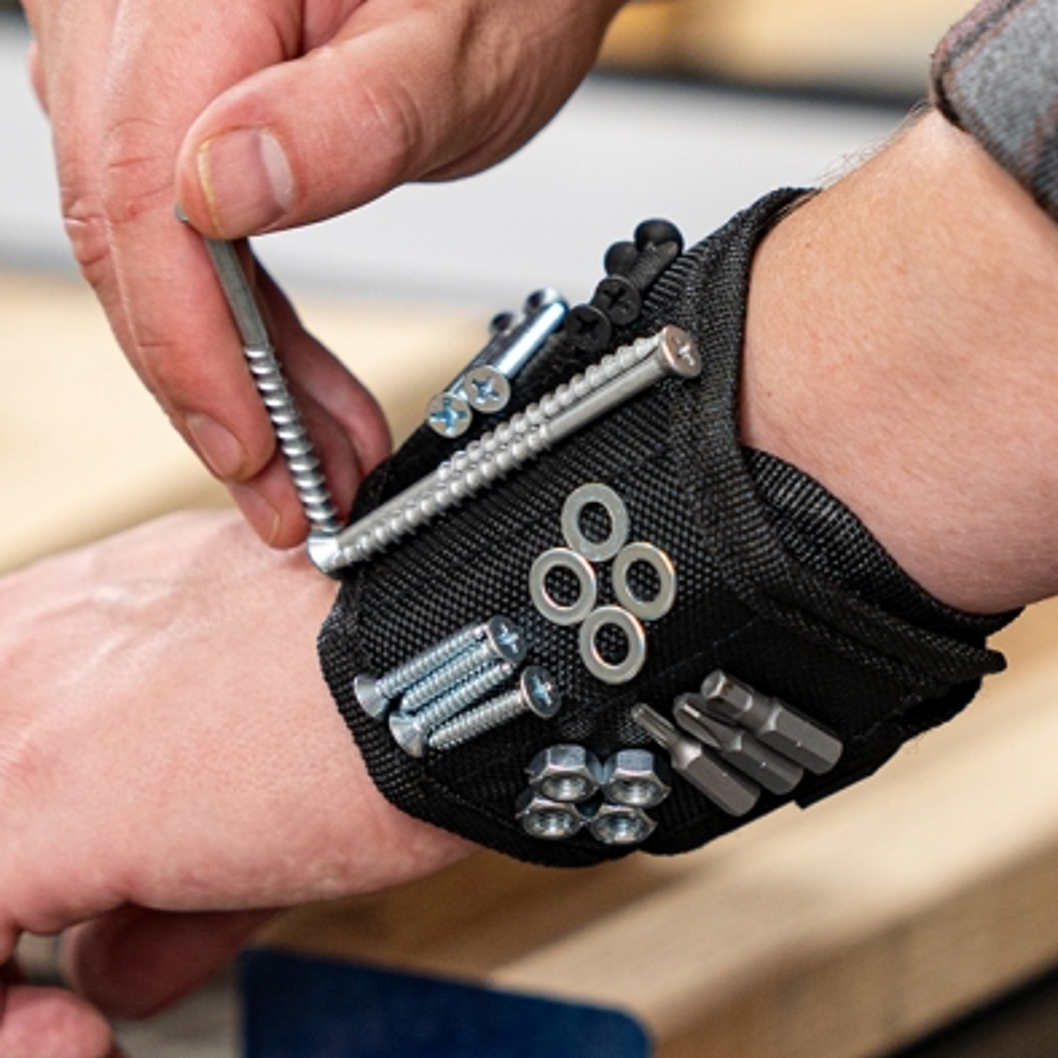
Question: From this vantage point, how far off is the mesh fabric wristband located at (718, 618)?
Answer: approximately 24.5 in

Question: For the log: distance between the mesh fabric wristband located at (718, 618) and the lumber plank located at (836, 898)?
Answer: approximately 7.9 in

Question: What's the camera depth reading for the silver screw located at (511, 447)?
Answer: approximately 25.3 in

Question: Please compute the straight-line distance between the silver screw located at (511, 447) and point (420, 925).
Answer: approximately 6.7 in

Question: camera distance: point (482, 495) less than the lumber plank located at (836, 898)?
Answer: yes

